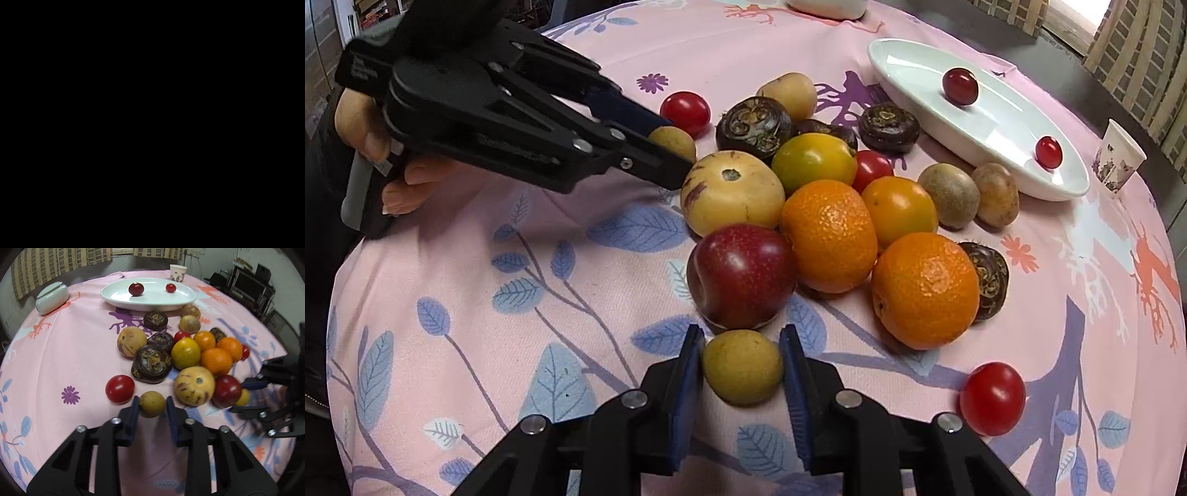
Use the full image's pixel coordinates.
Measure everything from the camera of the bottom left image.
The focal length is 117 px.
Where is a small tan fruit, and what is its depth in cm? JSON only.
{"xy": [152, 404], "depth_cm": 10.6}
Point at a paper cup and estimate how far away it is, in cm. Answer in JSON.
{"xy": [177, 273], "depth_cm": 34.3}
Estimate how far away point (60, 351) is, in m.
0.155
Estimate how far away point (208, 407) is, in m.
0.127
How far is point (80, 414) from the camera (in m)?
0.107
